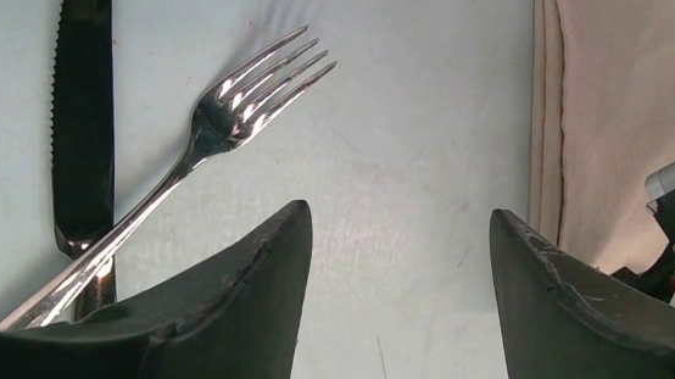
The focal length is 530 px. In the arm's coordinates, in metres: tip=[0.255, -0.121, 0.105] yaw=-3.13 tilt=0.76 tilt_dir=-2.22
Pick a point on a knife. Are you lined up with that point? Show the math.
Knife: pixel (83, 68)
Going straight down, the gripper lands at: (287, 140)
Offset right in the picture: about -0.073 m
Offset up in the picture: about 0.037 m
Picture right, in the arm's axes = (cos(yaw), sin(yaw)) = (cos(-3.13), sin(-3.13)) = (-1.000, -0.012)
Picture up, in the arm's axes = (-sin(yaw), cos(yaw)) = (0.012, -1.000)
Move = offset right * picture right + offset up * picture up = -0.073 * (-1.000, -0.012) + 0.037 * (0.012, -1.000) = (0.073, -0.036) m
Target = tip + move = (0.255, -0.121) + (0.073, -0.036) = (0.328, -0.157) m
Distance to move = sqrt(0.073^2 + (-0.036)^2) = 0.081 m
Lined up (within 0.02 m)? 0.081 >= 0.02, so no
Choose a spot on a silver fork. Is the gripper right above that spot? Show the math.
Silver fork: pixel (234, 112)
Going straight down, the gripper lands at: (287, 140)
Offset right in the picture: about -0.022 m
Offset up in the picture: about 0.015 m
Picture right, in the arm's axes = (cos(yaw), sin(yaw)) = (cos(-3.13), sin(-3.13)) = (-1.000, -0.012)
Picture up, in the arm's axes = (-sin(yaw), cos(yaw)) = (0.012, -1.000)
Move = offset right * picture right + offset up * picture up = -0.022 * (-1.000, -0.012) + 0.015 * (0.012, -1.000) = (0.022, -0.015) m
Target = tip + move = (0.255, -0.121) + (0.022, -0.015) = (0.277, -0.136) m
Distance to move = sqrt(0.022^2 + (-0.015)^2) = 0.027 m
Lined up (within 0.02 m)? 0.027 >= 0.02, so no
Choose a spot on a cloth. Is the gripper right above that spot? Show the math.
Cloth: pixel (660, 21)
Going straight down, the gripper lands at: (287, 140)
Offset right in the picture: about 0.249 m
Offset up in the picture: about 0.043 m
Picture right, in the arm's axes = (cos(yaw), sin(yaw)) = (cos(-3.13), sin(-3.13)) = (-1.000, -0.012)
Picture up, in the arm's axes = (-sin(yaw), cos(yaw)) = (0.012, -1.000)
Move = offset right * picture right + offset up * picture up = 0.249 * (-1.000, -0.012) + 0.043 * (0.012, -1.000) = (-0.248, -0.046) m
Target = tip + move = (0.255, -0.121) + (-0.248, -0.046) = (0.007, -0.167) m
Distance to move = sqrt((-0.248)^2 + (-0.046)^2) = 0.252 m
Lined up (within 0.02 m)? 0.252 >= 0.02, so no
